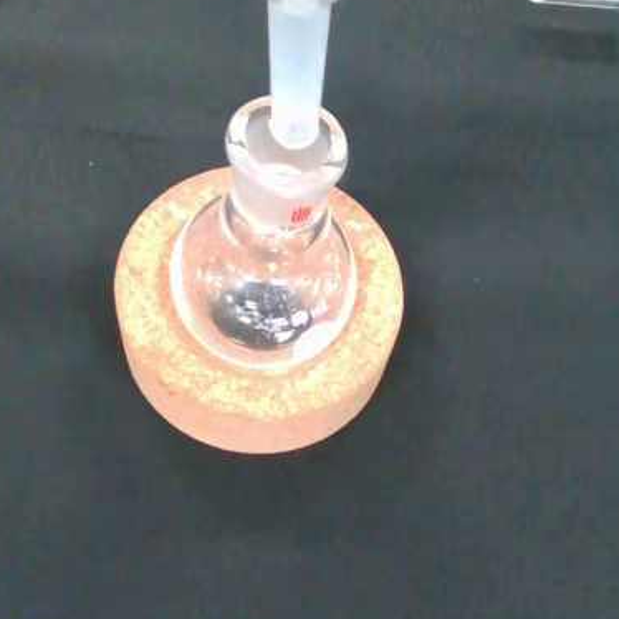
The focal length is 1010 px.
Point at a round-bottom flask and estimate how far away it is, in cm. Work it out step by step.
Position in the image: (260, 262)
Opposite edges: (192, 217), (353, 255)
Apparent size = sqrt((353 - 192)^2 + (255 - 217)^2) = 165 px
True size ≈ 4.3 cm
Distance = focal length * true size / apparent size = 1010 * 4.3 / 165 = 26.3 cm
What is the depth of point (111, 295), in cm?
29.7
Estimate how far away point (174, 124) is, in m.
0.32
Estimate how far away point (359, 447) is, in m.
0.29
